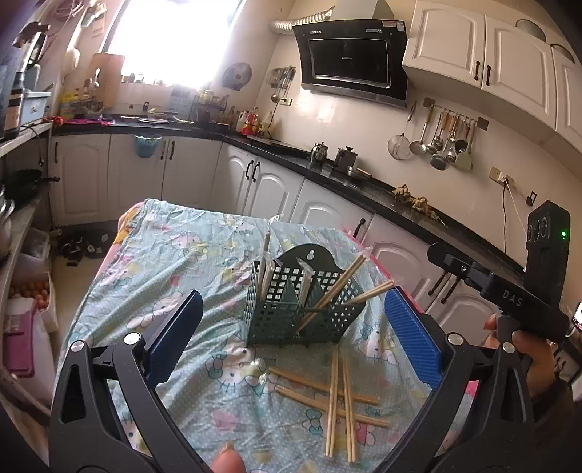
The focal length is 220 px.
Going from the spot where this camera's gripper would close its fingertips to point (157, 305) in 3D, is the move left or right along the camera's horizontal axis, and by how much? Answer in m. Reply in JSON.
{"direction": "left", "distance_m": 0.226}

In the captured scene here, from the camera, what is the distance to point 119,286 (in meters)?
0.310

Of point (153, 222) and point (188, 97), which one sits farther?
point (188, 97)

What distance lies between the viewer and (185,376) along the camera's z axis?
22.4 centimetres

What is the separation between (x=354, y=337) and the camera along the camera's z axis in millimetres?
399

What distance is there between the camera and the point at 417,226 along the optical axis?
0.717 metres

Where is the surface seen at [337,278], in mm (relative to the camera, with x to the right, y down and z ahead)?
(82, 83, 386)

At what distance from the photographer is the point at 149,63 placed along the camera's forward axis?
1.170 metres

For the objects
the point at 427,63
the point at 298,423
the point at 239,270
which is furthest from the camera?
the point at 427,63

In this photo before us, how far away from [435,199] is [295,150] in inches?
36.29

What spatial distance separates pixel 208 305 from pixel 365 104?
1.543m

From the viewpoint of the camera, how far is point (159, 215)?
0.557 metres

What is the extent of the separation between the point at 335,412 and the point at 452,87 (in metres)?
1.387

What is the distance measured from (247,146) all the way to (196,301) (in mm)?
1340

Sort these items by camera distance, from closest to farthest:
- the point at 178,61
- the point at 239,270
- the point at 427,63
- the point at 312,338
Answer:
the point at 312,338 < the point at 239,270 < the point at 427,63 < the point at 178,61

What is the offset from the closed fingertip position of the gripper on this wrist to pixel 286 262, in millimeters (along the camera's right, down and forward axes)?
(-6, 13, 217)

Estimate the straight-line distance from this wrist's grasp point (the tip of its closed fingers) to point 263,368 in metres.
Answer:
0.235

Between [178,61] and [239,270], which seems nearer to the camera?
[239,270]

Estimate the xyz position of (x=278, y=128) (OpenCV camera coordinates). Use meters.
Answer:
(-0.107, -0.929, 1.872)

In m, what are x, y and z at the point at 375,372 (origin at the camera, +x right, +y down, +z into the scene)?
(0.153, 0.253, 0.324)

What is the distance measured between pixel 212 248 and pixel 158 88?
5.675 feet

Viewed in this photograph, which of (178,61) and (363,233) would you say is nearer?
(363,233)

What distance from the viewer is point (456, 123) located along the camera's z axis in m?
0.929

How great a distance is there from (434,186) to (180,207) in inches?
50.81

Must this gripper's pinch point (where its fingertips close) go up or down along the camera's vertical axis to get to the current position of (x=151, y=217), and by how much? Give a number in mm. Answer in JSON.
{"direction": "up", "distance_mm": 75}

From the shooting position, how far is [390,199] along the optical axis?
1035mm

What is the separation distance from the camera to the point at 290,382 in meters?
0.280
